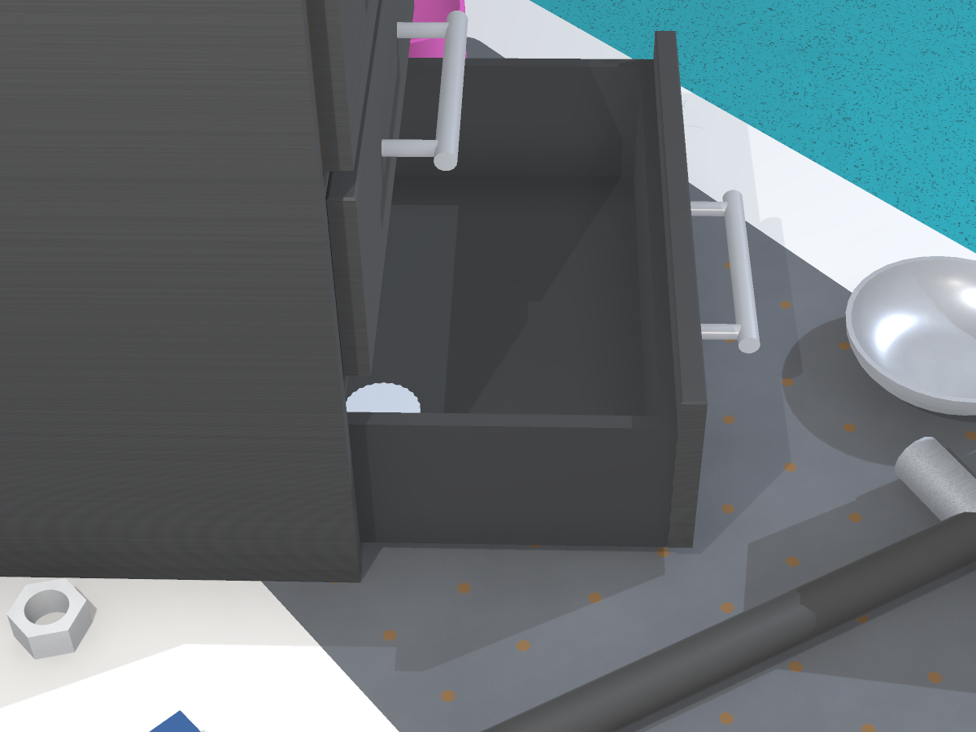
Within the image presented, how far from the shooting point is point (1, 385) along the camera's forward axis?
29.60 inches

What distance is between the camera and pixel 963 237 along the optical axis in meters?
2.10

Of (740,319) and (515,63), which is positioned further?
(515,63)

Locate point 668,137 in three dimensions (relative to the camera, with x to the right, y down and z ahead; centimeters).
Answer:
(9.6, -12.1, 91.1)

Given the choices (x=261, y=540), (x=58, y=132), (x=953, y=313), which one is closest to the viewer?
(x=58, y=132)

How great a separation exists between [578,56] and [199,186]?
542 millimetres

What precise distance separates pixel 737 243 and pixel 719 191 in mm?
148

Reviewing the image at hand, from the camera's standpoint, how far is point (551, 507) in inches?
32.32

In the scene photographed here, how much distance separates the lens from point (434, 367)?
92.8 cm

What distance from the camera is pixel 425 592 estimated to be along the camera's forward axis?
83.3 cm

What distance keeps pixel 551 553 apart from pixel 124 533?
0.21 m

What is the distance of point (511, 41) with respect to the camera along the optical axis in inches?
46.50

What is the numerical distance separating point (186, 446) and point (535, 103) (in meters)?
0.35

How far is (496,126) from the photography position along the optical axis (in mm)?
1024

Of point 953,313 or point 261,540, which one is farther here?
point 953,313

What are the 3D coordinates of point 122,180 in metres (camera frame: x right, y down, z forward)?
(-0.143, -0.072, 0.671)

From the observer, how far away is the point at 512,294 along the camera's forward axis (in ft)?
3.18
